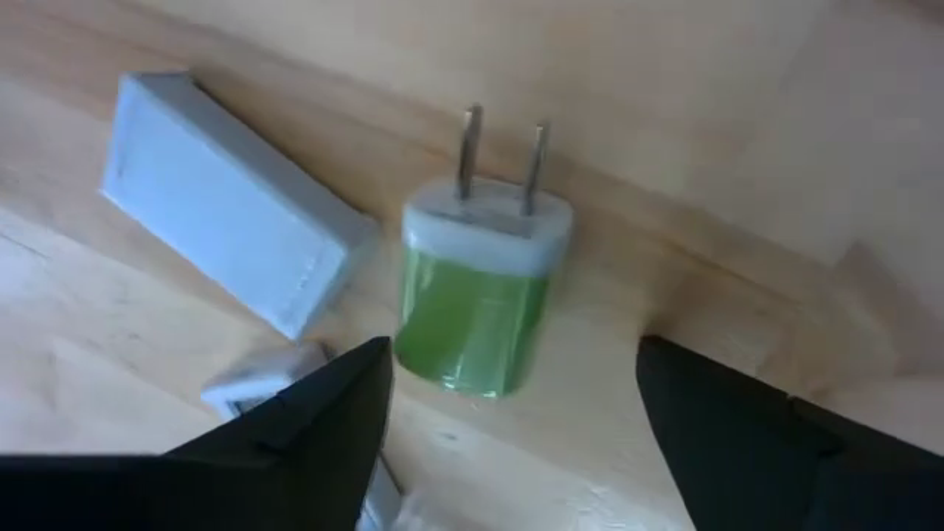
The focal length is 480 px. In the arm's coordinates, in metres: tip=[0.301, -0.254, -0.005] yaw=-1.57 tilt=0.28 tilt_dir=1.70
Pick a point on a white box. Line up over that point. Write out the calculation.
White box: at (229, 199)
Spot straight below the gripper: (520, 353)
Offset right in the picture ≈ -0.061 m
Offset up in the picture ≈ 0.035 m
Picture right, in the arm's axes = (cos(yaw), sin(yaw)) = (cos(-1.57), sin(-1.57)) = (0.001, -1.000)
Picture up, in the arm's axes = (-sin(yaw), cos(yaw)) = (1.000, 0.001)
Move = offset right · picture right + offset up · picture up = -0.061 · (0.001, -1.000) + 0.035 · (1.000, 0.001) = (0.035, 0.061) m
Goal = tip + move = (0.301, -0.254) + (0.035, 0.061) = (0.336, -0.193) m
Length of the move = √(0.035² + 0.061²) = 0.070 m
Lined up already (within 0.02 m)? 0.070 ≥ 0.02, so no
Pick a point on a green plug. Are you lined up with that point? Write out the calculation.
Green plug: at (484, 292)
Spot straight below the gripper: (520, 353)
Offset right in the picture ≈ -0.003 m
Offset up in the picture ≈ 0.024 m
Picture right, in the arm's axes = (cos(yaw), sin(yaw)) = (cos(-1.57), sin(-1.57)) = (0.001, -1.000)
Picture up, in the arm's axes = (-sin(yaw), cos(yaw)) = (1.000, 0.001)
Move = offset right · picture right + offset up · picture up = -0.003 · (0.001, -1.000) + 0.024 · (1.000, 0.001) = (0.024, 0.003) m
Goal = tip + move = (0.301, -0.254) + (0.024, 0.003) = (0.325, -0.251) m
Length of the move = √(0.024² + 0.003²) = 0.024 m
Lined up (within 0.02 m)? 0.024 ≥ 0.02, so no
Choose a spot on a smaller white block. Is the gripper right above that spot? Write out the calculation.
Smaller white block: at (266, 379)
Spot straight below the gripper: (520, 353)
Offset right in the picture ≈ -0.066 m
Offset up in the picture ≈ -0.014 m
Picture right, in the arm's axes = (cos(yaw), sin(yaw)) = (cos(-1.57), sin(-1.57)) = (0.001, -1.000)
Picture up, in the arm's axes = (-sin(yaw), cos(yaw)) = (1.000, 0.001)
Move = offset right · picture right + offset up · picture up = -0.066 · (0.001, -1.000) + (-0.014) · (1.000, 0.001) = (-0.014, 0.066) m
Goal = tip + move = (0.301, -0.254) + (-0.014, 0.066) = (0.287, -0.188) m
Length of the move = √((-0.014)² + 0.066²) = 0.067 m
Lined up (within 0.02 m)? 0.067 ≥ 0.02, so no
